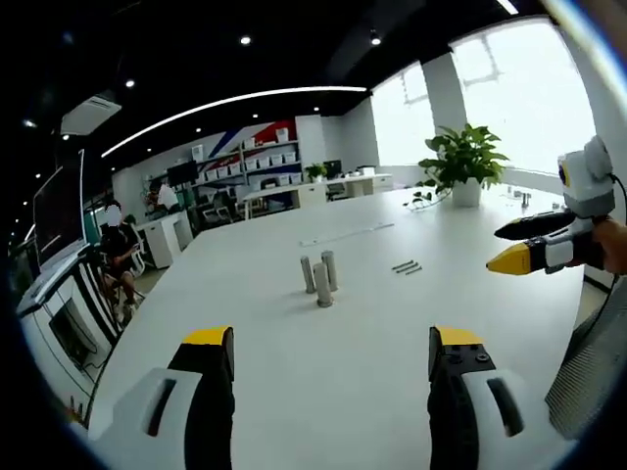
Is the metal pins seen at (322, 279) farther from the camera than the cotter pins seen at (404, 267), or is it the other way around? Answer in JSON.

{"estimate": "cotter pins"}

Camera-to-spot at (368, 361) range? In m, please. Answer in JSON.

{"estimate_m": 0.192}

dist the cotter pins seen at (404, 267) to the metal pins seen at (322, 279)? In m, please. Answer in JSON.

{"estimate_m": 0.177}

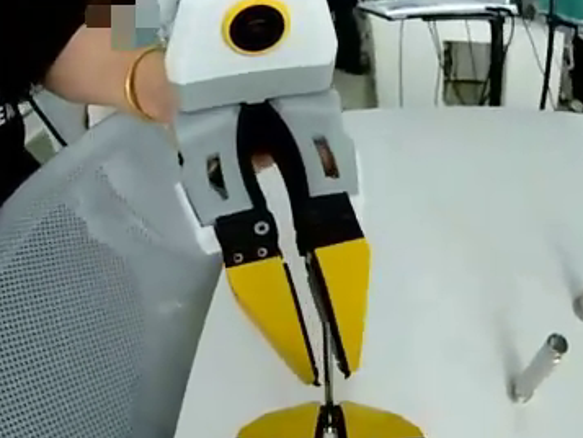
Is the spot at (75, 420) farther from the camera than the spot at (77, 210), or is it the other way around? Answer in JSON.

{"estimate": "spot at (77, 210)"}

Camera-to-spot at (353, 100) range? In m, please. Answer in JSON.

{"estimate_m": 2.585}

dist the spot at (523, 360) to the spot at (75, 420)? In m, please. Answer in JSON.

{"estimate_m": 0.323}

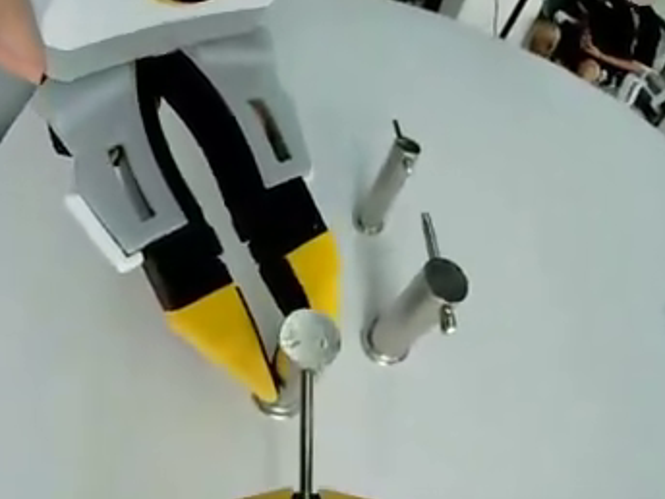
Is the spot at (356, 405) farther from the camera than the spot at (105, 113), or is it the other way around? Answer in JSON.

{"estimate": "spot at (356, 405)"}

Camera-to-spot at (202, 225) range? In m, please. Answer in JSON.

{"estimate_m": 0.124}

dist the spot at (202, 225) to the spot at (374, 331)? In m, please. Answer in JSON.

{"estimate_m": 0.103}

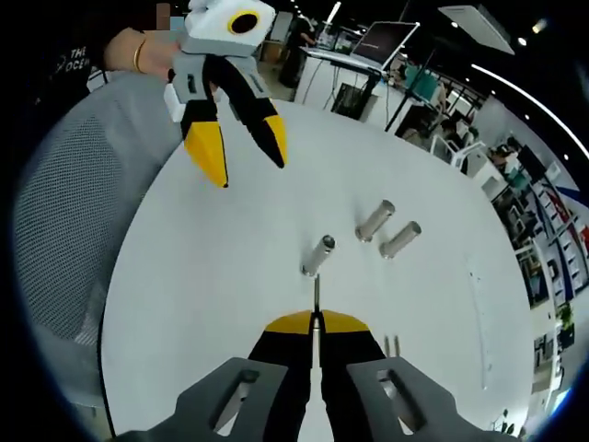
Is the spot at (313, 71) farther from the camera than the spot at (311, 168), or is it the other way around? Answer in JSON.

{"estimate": "spot at (313, 71)"}

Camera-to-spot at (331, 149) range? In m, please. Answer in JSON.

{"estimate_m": 0.373}

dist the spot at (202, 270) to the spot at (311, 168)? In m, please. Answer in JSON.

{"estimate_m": 0.229}

